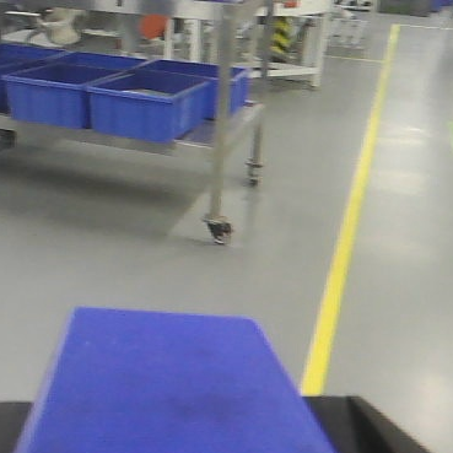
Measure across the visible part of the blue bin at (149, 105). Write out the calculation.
True span ≈ 46.8 cm
Opposite edges: (90, 97), (204, 113)
Span in the image = √((204 - 90)² + (113 - 97)²) = 115 px
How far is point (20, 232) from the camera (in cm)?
239.5
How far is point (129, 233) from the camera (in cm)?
240.5
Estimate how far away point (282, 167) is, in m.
3.074
